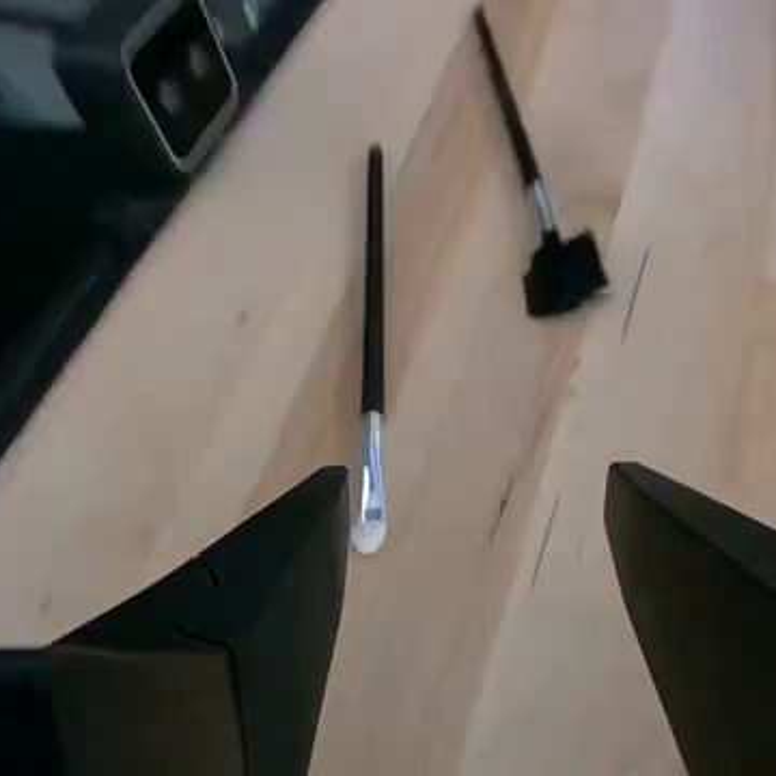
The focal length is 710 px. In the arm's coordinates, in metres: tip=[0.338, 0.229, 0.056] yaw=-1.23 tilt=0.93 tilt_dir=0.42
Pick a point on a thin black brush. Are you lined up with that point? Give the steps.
Thin black brush: pixel (563, 281)
Going straight down, the gripper lands at: (506, 612)
Gap right in the picture ≈ 0.022 m
Gap up in the picture ≈ 0.092 m
Picture right, in the arm's axes = (cos(yaw), sin(yaw)) = (cos(-1.23), sin(-1.23)) = (0.334, -0.942)
Picture up, in the arm's axes = (-sin(yaw), cos(yaw)) = (0.942, 0.334)
Move = gap right × picture right + gap up × picture up = 0.022 × (0.334, -0.942) + 0.092 × (0.942, 0.334) = (0.094, 0.010) m
Target = tip + move = (0.338, 0.229) + (0.094, 0.010) = (0.432, 0.239) m
Length of the move = √(0.094² + 0.010²) = 0.095 m
Lined up (within 0.02 m)? 0.095 ≥ 0.02, so no
